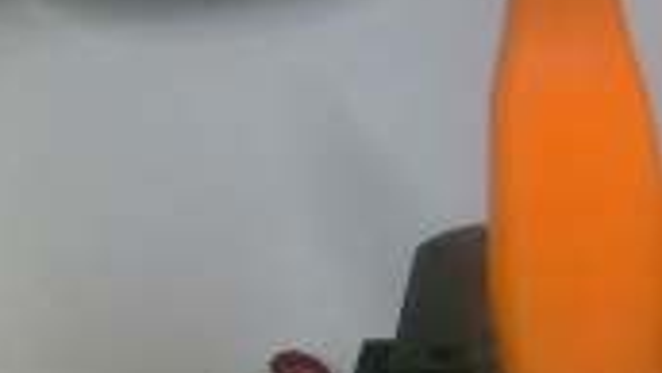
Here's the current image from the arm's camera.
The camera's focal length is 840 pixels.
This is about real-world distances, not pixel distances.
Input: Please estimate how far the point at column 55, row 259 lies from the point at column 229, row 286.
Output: 0.049 m
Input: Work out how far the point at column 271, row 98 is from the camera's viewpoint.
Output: 0.266 m
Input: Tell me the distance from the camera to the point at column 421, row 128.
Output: 0.245 m
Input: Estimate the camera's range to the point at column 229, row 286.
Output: 0.217 m
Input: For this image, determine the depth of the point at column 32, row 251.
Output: 0.239 m
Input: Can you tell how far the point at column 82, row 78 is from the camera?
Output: 0.289 m
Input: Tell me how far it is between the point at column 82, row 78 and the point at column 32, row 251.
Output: 0.072 m
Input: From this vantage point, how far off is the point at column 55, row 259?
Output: 0.235 m
